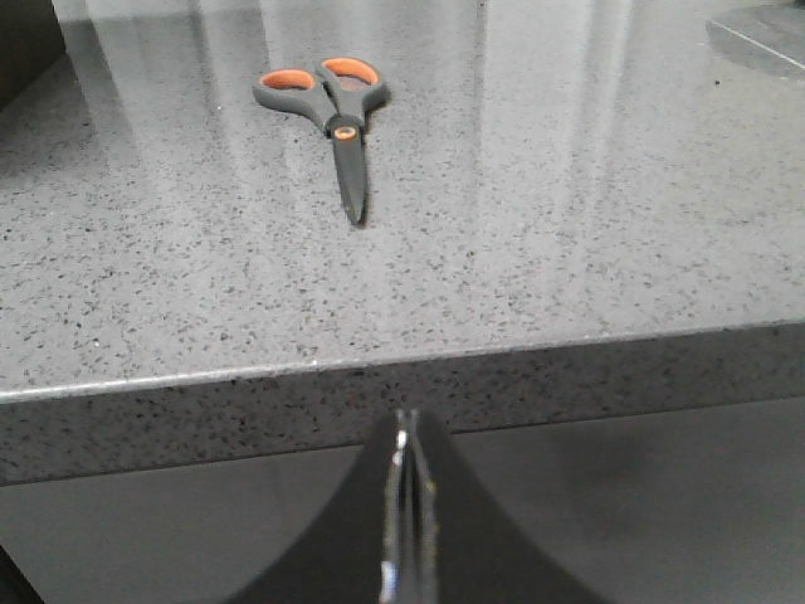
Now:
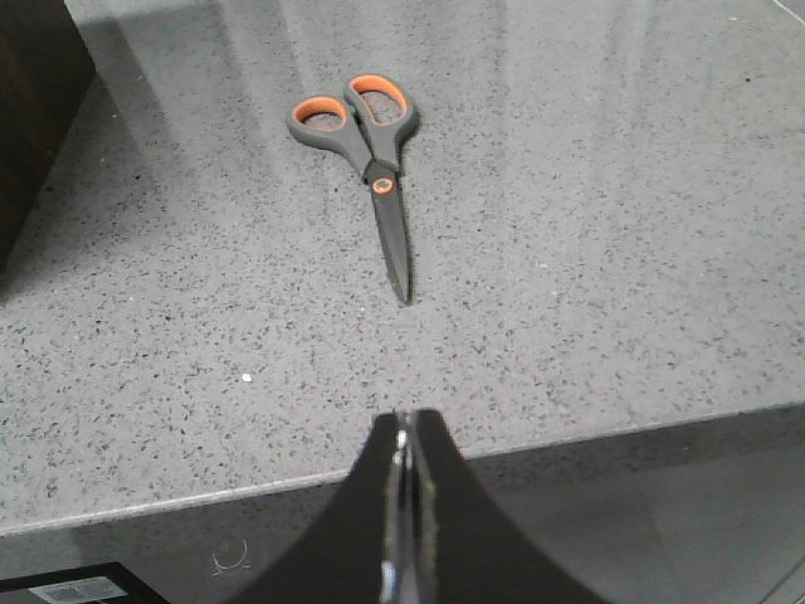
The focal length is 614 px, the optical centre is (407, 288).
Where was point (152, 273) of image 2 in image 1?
[81, 194]
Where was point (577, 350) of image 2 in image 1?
[544, 270]
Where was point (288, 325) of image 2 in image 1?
[224, 240]
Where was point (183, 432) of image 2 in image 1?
[79, 325]
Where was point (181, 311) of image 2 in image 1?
[105, 225]
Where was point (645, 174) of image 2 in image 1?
[618, 141]
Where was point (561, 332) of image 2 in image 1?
[527, 255]
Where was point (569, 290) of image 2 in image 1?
[536, 222]
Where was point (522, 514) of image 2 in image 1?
[475, 459]
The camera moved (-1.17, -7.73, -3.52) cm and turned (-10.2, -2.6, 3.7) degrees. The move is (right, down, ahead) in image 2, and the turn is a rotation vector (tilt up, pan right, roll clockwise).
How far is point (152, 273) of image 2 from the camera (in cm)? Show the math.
Match in image 1: (81, 194)
Lens distortion: small
Without the rotation = (81, 194) rotated by (10.2, 2.6, -3.7) degrees = (95, 103)
Disparity in y = 103 - 273 = -170 px
Pixels from centre = 103 - 288 = -185 px
Depth = (focal length × move down - pixels from centre × move ahead) / disparity = (614 × (-7.73) - (-185) × (-3.52)) / (-170) = (-4746.22 - 651.2) / (-170) = -5397.42 / (-170) = 31.7 cm
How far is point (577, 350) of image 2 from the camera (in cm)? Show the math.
Match in image 1: (544, 270)
Lens distortion: small
Without the rotation = (544, 270) rotated by (10.2, 2.6, -3.7) degrees = (572, 148)
Disparity in y = 148 - 350 = -202 px
Pixels from centre = 148 - 288 = -140 px
Depth = (focal length × move down - pixels from centre × move ahead) / disparity = (614 × (-7.73) - (-140) × (-3.52)) / (-202) = (-4746.22 - 492.8) / (-202) = -5239.02 / (-202) = 25.9 cm
